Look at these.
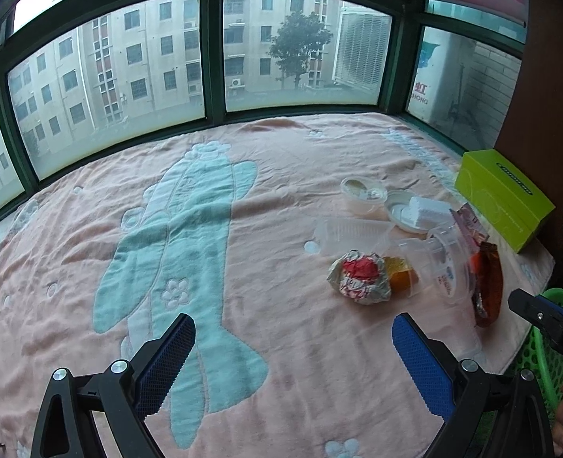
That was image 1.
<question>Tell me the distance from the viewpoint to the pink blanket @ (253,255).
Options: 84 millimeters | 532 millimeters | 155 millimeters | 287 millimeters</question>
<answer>287 millimeters</answer>
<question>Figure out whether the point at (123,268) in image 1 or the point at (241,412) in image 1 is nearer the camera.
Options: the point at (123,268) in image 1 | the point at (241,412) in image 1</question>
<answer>the point at (241,412) in image 1</answer>
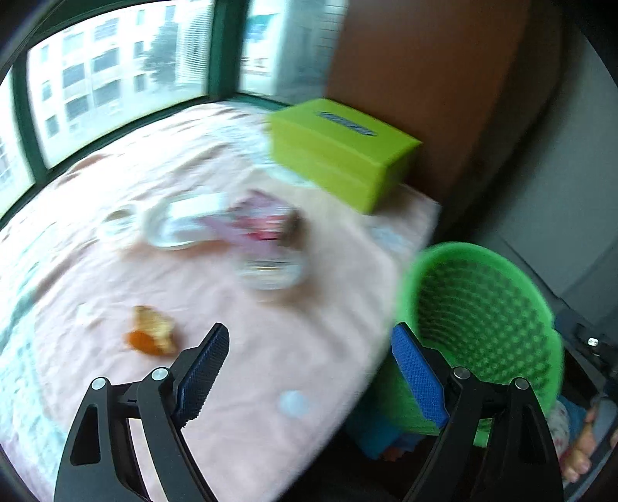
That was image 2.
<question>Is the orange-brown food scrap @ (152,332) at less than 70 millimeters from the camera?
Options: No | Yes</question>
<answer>No</answer>
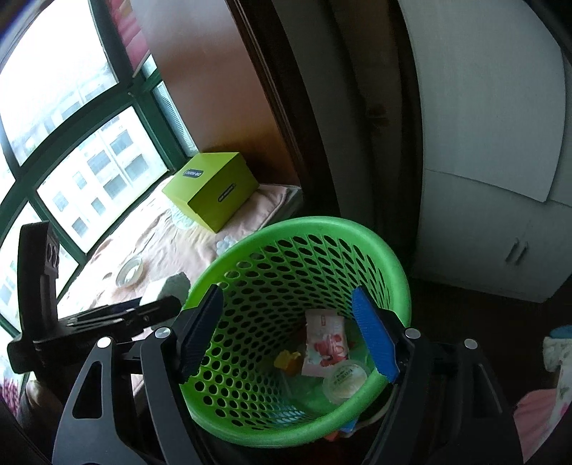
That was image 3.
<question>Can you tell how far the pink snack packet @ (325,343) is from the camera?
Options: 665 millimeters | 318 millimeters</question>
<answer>318 millimeters</answer>
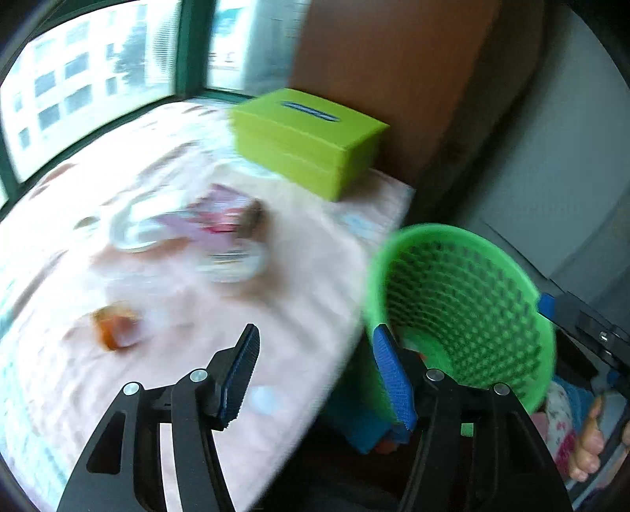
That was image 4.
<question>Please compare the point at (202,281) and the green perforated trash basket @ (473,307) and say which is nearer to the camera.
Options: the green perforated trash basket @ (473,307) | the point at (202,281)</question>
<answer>the point at (202,281)</answer>
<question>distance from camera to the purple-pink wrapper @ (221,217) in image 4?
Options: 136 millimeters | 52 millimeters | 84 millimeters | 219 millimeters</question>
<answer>219 millimeters</answer>
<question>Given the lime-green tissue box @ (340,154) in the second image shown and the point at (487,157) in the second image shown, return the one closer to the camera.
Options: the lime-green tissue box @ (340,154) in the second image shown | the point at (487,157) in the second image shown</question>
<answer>the lime-green tissue box @ (340,154) in the second image shown</answer>
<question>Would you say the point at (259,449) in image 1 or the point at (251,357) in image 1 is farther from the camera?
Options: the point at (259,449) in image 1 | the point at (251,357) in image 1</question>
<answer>the point at (251,357) in image 1</answer>
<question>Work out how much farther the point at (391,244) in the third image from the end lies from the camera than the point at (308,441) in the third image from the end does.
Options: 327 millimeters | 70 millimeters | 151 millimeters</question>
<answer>151 millimeters</answer>
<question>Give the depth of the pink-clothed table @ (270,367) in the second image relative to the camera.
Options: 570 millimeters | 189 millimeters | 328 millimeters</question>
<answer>189 millimeters</answer>
